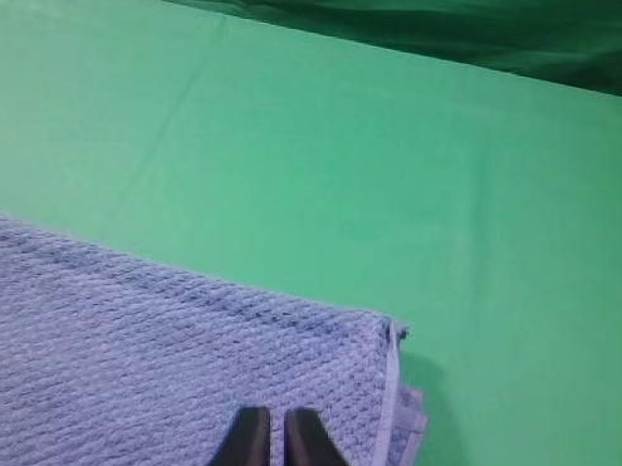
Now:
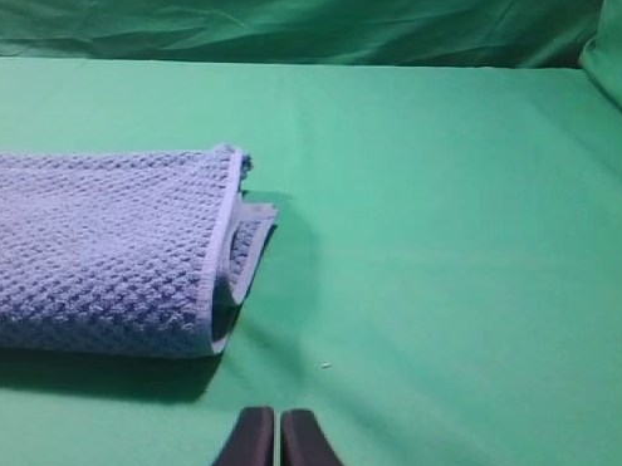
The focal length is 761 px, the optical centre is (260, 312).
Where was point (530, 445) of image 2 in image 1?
out of view
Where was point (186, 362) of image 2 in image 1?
out of view
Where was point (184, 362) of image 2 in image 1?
out of view
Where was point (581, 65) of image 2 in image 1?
out of view
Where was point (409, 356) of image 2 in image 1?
out of view
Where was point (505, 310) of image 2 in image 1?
out of view
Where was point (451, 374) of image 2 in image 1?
out of view
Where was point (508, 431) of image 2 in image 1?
out of view
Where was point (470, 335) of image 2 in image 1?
out of view
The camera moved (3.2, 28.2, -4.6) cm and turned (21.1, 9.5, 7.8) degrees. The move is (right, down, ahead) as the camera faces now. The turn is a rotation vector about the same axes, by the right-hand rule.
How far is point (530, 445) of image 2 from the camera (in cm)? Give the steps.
Same point in image 1: out of view, so can't triangulate
Estimated depth ≈ 31.7 cm
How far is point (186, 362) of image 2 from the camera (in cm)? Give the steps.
Same point in image 1: out of view, so can't triangulate
Estimated depth ≈ 36.0 cm
